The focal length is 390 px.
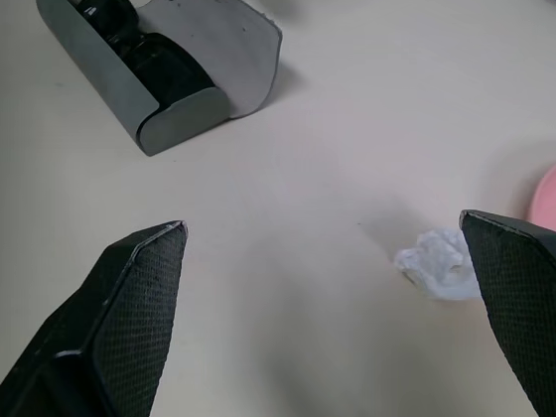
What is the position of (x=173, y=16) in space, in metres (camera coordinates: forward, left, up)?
(0.318, 0.084, 0.156)

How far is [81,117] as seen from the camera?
0.242 meters

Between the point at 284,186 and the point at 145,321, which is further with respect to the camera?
the point at 284,186

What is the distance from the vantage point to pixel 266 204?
0.712ft

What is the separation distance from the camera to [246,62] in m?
0.281

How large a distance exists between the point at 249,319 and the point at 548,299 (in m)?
0.129

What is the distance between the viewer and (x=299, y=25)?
32.8 centimetres

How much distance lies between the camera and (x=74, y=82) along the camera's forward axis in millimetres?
260

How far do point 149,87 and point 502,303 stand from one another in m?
0.200

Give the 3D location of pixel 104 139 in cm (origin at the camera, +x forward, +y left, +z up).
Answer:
(23.4, 10.2, 4.1)

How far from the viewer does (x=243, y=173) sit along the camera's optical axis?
22.9 cm

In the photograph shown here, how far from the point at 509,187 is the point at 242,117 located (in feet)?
0.570

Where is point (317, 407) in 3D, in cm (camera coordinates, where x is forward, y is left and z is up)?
(15.8, -1.6, -8.0)

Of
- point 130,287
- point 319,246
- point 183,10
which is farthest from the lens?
point 183,10

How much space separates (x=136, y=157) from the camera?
228 mm

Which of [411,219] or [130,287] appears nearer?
[130,287]

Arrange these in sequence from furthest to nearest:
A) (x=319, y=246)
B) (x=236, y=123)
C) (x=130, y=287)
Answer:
(x=236, y=123) > (x=319, y=246) > (x=130, y=287)

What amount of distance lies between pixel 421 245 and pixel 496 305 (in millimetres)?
105

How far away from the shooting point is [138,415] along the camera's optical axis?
0.226ft

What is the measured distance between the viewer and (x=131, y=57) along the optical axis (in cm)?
23.3

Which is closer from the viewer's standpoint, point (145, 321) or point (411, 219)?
point (145, 321)

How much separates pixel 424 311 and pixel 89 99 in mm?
233

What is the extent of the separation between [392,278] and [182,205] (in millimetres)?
115
